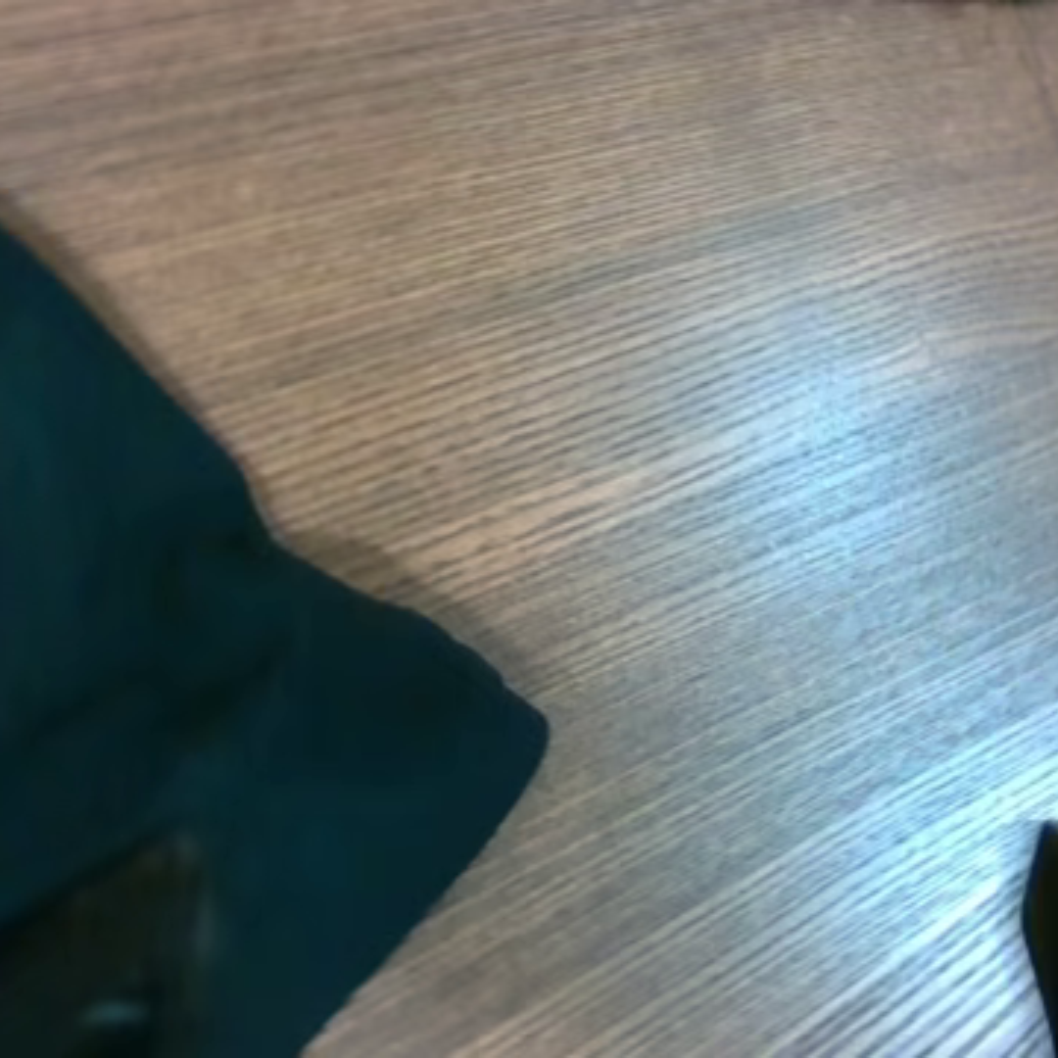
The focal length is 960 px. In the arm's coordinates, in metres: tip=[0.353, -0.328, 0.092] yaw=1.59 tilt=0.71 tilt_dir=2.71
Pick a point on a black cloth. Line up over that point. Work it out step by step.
Black cloth: at (27, 671)
Going straight down, the gripper lands at: (443, 785)
Error right in the picture ≈ -0.072 m
Error up in the picture ≈ 0.019 m
Picture right, in the arm's axes = (cos(yaw), sin(yaw)) = (cos(1.59), sin(1.59)) = (-0.019, 1.000)
Picture up, in the arm's axes = (-sin(yaw), cos(yaw)) = (-1.000, -0.019)
Move = error right × picture right + error up × picture up = -0.072 × (-0.019, 1.000) + 0.019 × (-1.000, -0.019) = (-0.018, -0.072) m
New position = tip + move = (0.353, -0.328) + (-0.018, -0.072) = (0.335, -0.400) m
Length of the move = √((-0.018)² + (-0.072)²) = 0.074 m
Lined up to begin with (within 0.02 m)? 0.074 ≥ 0.02, so no
